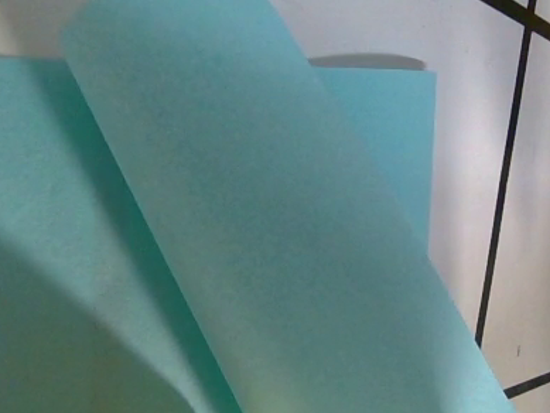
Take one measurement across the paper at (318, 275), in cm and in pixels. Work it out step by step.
Actual size: about 3.4 cm
Edges: (203, 333), (412, 228)
Size in the image = sqrt((412 - 203)^2 + (333 - 228)^2) = 234 px
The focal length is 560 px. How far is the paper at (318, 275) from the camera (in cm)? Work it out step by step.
Distance = focal length * actual size / size in the image = 560 * 3.4 / 234 = 8.1 cm
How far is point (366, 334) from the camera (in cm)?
8.1
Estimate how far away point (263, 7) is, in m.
0.072
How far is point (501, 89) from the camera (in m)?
0.131
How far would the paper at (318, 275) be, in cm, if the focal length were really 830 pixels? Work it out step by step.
Distance = focal length * actual size / size in the image = 830 * 3.4 / 234 = 12.1 cm
